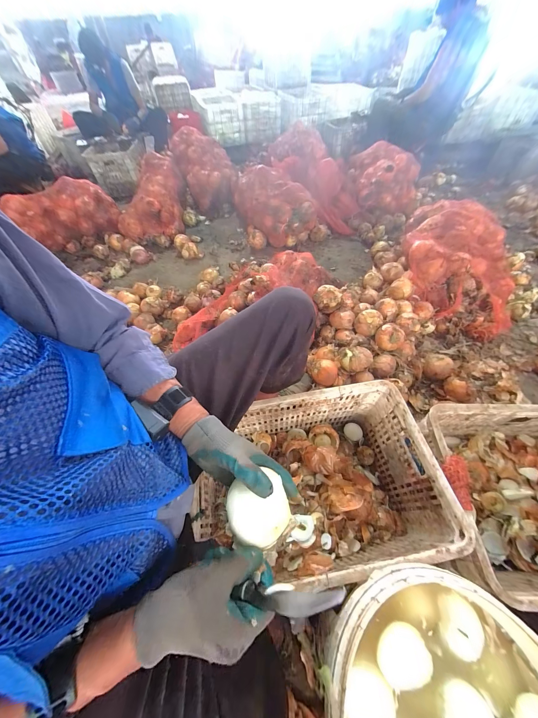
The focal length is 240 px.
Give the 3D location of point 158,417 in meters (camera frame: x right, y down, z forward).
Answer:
(-0.167, 0.088, 0.356)

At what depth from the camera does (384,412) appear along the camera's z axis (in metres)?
0.647

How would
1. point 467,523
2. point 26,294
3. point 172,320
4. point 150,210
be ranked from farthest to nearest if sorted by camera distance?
1. point 150,210
2. point 172,320
3. point 467,523
4. point 26,294

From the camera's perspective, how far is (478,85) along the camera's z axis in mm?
1485

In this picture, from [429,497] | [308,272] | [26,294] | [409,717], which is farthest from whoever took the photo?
[308,272]

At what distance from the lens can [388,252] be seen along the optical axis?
4.182 feet

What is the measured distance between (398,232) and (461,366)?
917 millimetres

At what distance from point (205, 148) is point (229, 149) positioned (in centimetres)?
53.4

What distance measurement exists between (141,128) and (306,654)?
120.08 inches

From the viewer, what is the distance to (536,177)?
1.534 metres

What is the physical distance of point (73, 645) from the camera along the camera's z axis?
24.4cm

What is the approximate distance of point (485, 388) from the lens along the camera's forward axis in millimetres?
872

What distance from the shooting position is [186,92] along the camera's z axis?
6.057 feet

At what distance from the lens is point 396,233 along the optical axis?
141.5 cm

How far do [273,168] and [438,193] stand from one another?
3.758 ft

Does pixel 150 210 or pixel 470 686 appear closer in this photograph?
pixel 470 686

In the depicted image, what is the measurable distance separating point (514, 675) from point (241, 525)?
17.20 inches

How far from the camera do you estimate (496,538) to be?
62.7cm

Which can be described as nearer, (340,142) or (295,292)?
(295,292)

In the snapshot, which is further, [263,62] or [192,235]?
[263,62]

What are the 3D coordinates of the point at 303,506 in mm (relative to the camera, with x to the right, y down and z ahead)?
(86, 371, 593)

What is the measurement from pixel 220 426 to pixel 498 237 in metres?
1.349

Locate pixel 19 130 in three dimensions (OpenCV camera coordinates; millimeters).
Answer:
(-1410, -1293, 1335)
